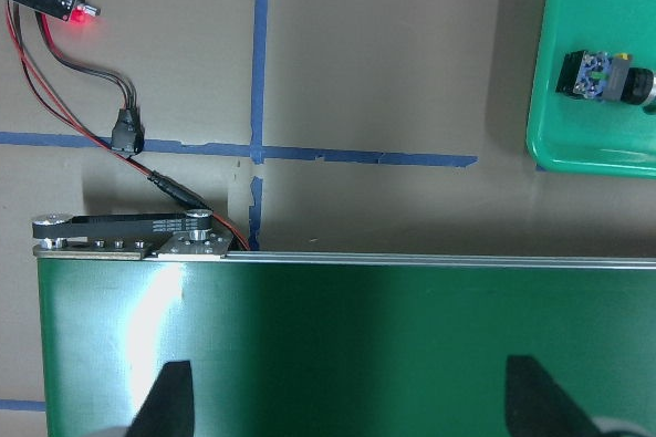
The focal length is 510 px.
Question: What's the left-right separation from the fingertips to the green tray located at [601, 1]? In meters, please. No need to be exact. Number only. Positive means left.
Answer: -0.23

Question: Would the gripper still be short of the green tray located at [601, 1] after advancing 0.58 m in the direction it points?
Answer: no

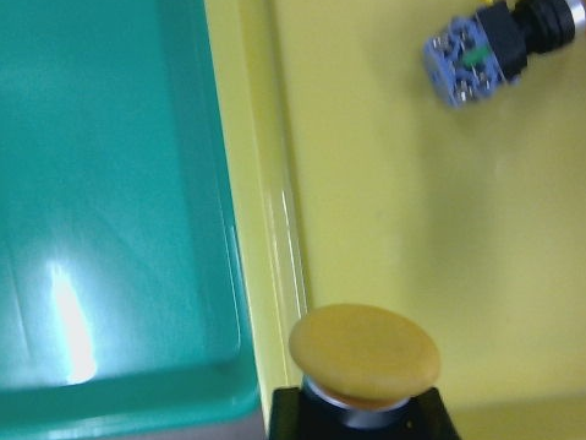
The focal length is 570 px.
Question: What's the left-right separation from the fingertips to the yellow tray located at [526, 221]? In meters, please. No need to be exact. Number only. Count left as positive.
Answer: -0.09

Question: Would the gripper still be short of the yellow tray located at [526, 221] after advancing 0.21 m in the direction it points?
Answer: no

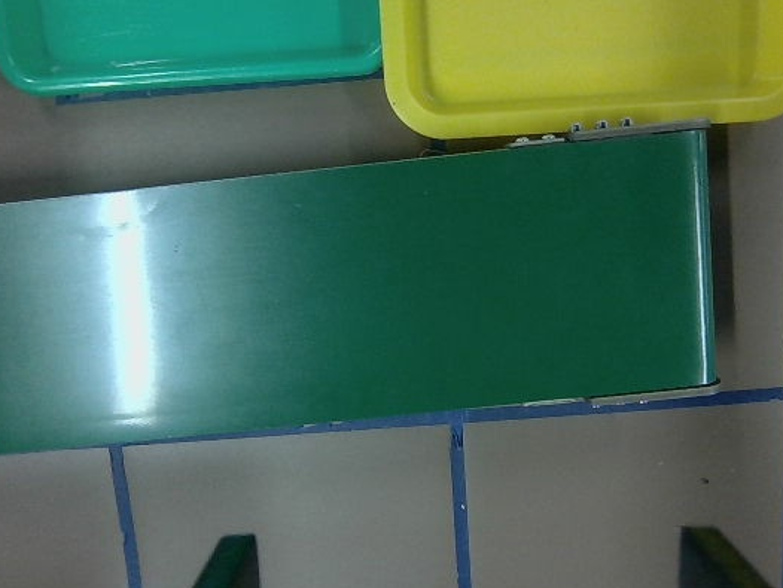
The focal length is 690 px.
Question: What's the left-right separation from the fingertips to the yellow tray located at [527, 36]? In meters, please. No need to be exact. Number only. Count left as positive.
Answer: -0.06

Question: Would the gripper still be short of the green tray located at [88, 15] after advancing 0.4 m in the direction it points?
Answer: no

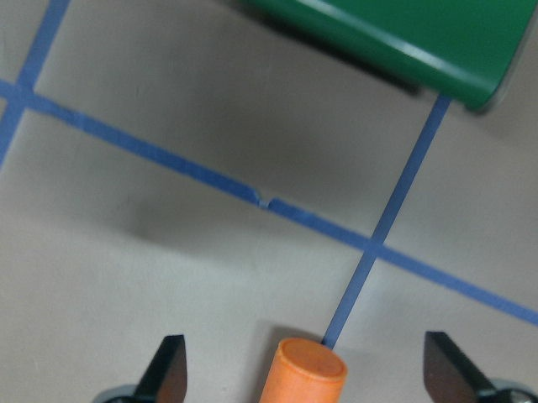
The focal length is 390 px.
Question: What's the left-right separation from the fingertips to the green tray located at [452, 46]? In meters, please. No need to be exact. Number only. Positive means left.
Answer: -0.07

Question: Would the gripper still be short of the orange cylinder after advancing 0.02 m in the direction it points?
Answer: yes

